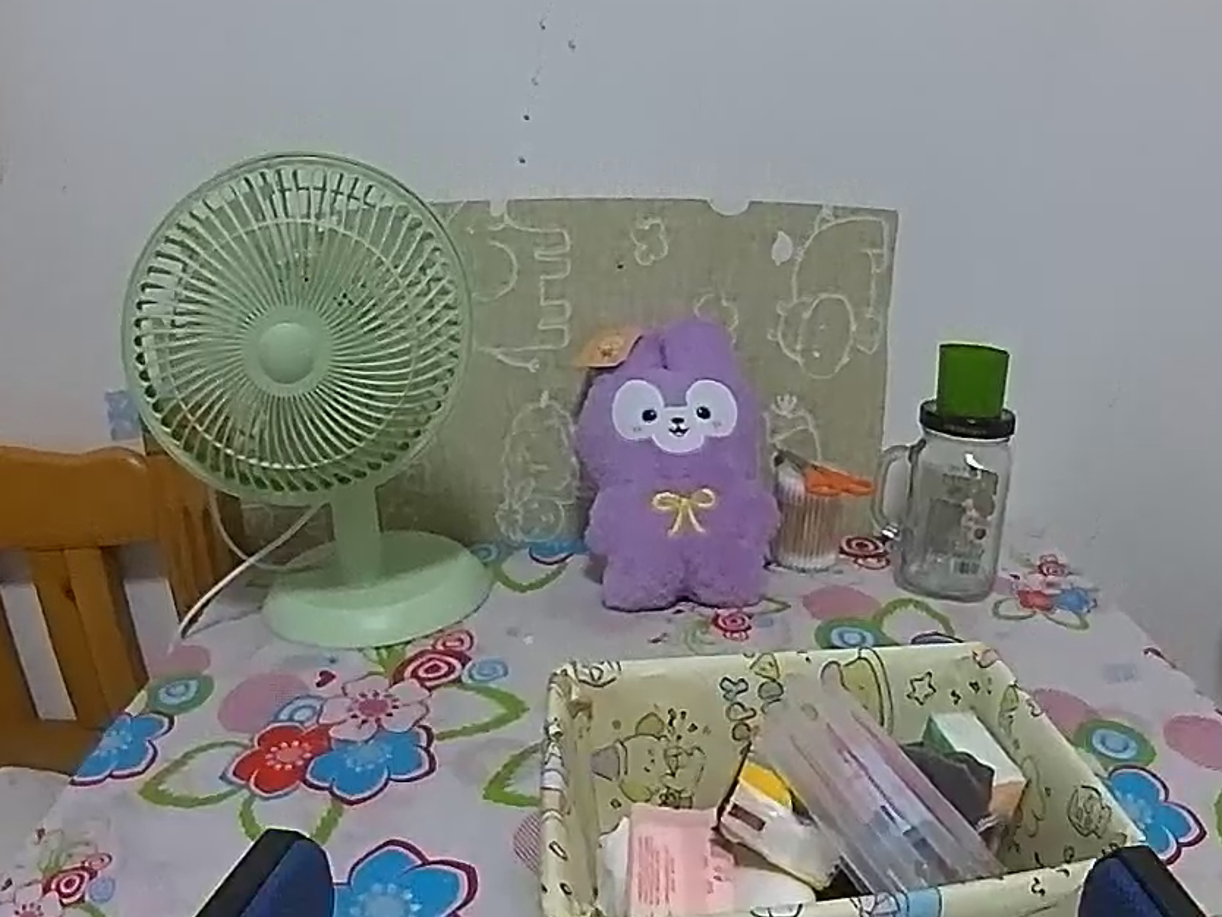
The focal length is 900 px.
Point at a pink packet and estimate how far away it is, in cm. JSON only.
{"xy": [679, 870], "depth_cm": 31.6}
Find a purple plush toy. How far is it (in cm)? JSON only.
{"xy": [671, 427], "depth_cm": 64.0}
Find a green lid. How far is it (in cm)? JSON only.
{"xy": [972, 374], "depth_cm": 60.9}
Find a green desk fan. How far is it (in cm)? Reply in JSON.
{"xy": [296, 314], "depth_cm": 44.7}
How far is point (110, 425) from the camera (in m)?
0.666
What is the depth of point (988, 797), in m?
0.317
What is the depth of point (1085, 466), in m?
0.793
